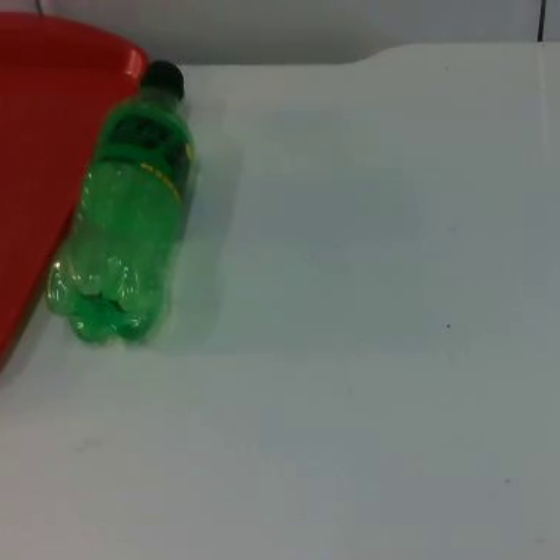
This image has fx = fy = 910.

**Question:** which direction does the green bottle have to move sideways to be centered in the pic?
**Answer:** right

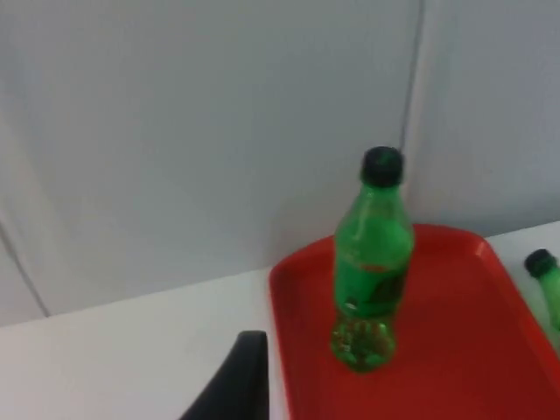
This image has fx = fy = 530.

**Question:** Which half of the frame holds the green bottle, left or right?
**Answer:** right

